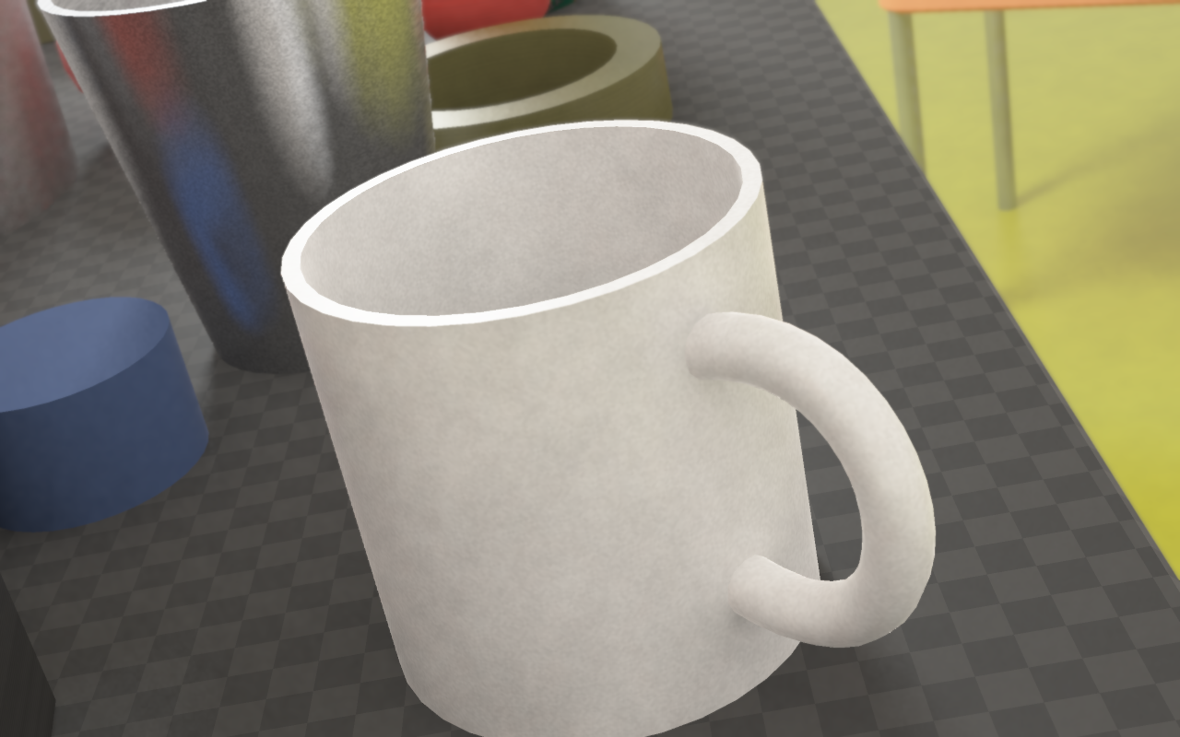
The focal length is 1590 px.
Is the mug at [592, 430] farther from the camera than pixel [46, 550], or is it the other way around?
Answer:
Pixel [46, 550].
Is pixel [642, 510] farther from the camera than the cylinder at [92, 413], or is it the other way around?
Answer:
The cylinder at [92, 413].
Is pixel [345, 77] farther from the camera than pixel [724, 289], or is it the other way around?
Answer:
Pixel [345, 77].
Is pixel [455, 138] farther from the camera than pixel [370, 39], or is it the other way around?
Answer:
Pixel [455, 138].
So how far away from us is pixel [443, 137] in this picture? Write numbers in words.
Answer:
Forty-seven centimetres.
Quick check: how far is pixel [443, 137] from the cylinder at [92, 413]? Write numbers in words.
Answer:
Sixteen centimetres.
